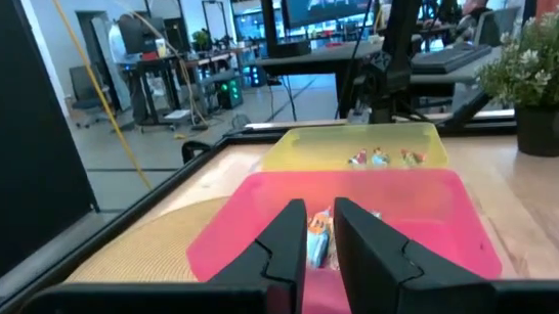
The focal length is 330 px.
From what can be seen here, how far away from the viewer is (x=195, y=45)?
490.7 cm

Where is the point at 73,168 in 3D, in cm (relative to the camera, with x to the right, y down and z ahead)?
(-151.1, 8.2, 244.6)

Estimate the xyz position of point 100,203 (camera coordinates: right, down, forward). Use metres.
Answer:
(-1.431, 0.369, 2.680)

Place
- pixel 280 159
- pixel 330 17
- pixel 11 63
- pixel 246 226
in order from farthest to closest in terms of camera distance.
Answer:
pixel 11 63, pixel 330 17, pixel 280 159, pixel 246 226

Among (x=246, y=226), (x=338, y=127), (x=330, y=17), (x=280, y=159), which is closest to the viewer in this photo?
(x=246, y=226)

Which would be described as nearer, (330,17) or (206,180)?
(206,180)

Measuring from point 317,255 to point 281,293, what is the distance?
33.2 cm

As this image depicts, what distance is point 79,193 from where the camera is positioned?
2474 mm

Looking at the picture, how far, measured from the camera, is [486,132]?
0.660 metres

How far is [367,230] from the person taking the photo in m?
0.079

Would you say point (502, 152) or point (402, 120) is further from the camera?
point (402, 120)

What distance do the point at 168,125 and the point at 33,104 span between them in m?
2.528

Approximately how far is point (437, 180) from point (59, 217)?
2.592 meters

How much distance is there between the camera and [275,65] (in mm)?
1310

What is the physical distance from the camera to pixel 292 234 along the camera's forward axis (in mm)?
78

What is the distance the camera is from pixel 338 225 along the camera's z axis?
0.097m

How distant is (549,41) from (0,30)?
8.690 feet

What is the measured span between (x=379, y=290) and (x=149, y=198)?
568 mm

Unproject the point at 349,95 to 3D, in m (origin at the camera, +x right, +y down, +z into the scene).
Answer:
(0.238, -0.208, 1.115)

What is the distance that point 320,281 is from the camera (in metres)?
0.344

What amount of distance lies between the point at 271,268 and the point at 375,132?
0.573 meters

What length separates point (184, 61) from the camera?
4.334 metres

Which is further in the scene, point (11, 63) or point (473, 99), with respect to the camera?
point (11, 63)
